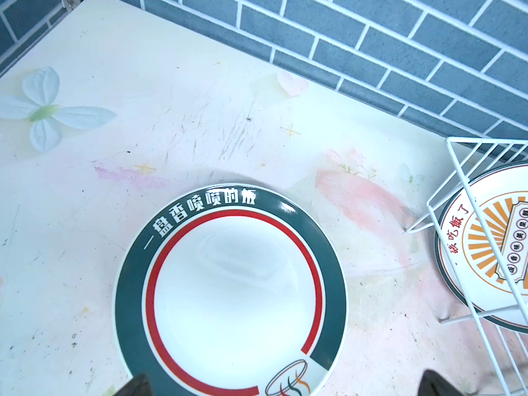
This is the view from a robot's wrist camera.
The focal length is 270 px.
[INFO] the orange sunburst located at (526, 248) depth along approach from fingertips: 20.2 cm
